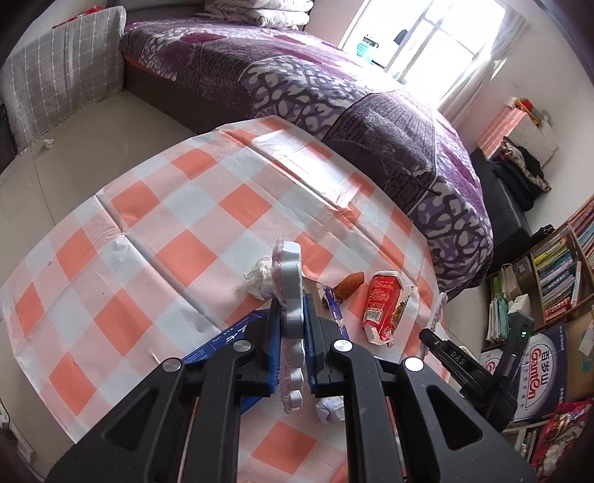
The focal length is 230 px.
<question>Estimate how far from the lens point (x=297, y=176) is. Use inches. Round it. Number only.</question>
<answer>14</answer>
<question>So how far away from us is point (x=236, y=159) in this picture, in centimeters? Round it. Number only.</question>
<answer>34</answer>
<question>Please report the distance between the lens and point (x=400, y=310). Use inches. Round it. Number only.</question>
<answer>10</answer>
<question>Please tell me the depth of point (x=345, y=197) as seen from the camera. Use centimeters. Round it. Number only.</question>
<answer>39</answer>
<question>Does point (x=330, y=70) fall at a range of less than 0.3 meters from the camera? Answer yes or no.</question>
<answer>No</answer>
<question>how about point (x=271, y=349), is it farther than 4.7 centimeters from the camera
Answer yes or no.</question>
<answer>Yes</answer>
